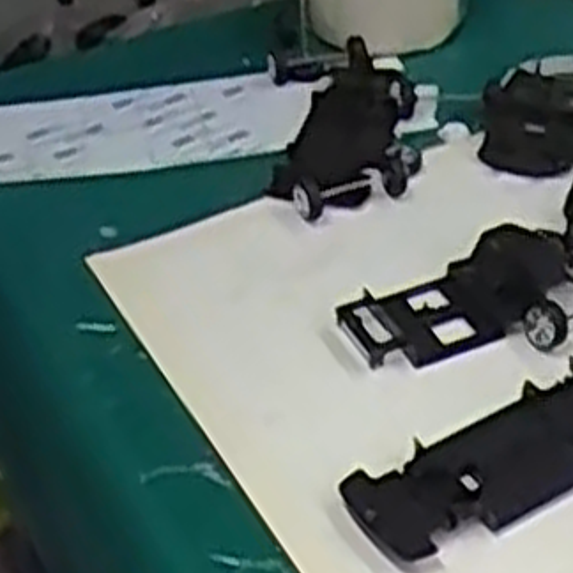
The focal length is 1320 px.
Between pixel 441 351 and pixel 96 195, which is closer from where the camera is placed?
pixel 441 351

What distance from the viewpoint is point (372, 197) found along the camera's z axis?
62.8cm

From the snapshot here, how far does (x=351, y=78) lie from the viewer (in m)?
0.715

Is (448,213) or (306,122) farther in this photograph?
(306,122)

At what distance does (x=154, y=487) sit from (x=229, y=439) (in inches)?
1.24

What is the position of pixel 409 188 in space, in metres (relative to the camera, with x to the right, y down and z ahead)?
(0.059, -0.047, 0.632)

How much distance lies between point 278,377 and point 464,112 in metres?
0.242

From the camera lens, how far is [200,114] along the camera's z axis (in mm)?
704

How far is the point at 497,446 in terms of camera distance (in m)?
0.492

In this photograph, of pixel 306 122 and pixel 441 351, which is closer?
pixel 441 351

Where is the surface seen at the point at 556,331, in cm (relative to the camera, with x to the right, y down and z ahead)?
(11.0, 1.9, 53.3)

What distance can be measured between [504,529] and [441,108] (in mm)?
291

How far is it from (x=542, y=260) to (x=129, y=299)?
178mm

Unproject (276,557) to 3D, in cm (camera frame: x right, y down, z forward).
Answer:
(-0.3, 9.3, 45.9)

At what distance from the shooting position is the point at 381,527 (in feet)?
1.513

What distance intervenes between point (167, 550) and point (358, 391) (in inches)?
3.85

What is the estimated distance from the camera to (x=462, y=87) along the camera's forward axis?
71.2 centimetres

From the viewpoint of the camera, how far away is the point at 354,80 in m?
0.714

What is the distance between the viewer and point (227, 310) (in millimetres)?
559

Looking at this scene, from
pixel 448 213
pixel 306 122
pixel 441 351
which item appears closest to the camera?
pixel 441 351

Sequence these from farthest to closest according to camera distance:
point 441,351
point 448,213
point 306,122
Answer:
point 306,122 > point 448,213 > point 441,351

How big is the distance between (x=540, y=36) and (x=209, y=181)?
0.771 ft

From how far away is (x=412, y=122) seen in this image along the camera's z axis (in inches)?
26.75
